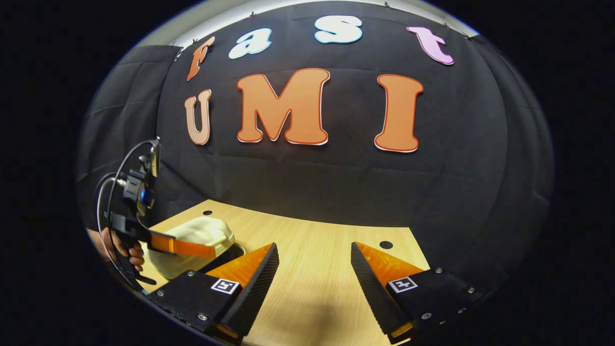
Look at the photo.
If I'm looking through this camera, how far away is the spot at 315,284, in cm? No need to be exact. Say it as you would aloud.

Thirty-five centimetres.

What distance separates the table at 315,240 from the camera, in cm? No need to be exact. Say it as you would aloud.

Fifty-five centimetres.

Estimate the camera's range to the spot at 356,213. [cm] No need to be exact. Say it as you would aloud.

Sixty centimetres.

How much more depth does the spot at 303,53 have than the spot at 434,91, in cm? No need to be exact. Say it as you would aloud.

Seven centimetres.

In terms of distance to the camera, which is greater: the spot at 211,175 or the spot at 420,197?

The spot at 211,175.

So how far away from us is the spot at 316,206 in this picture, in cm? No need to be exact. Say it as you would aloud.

Sixty-three centimetres.

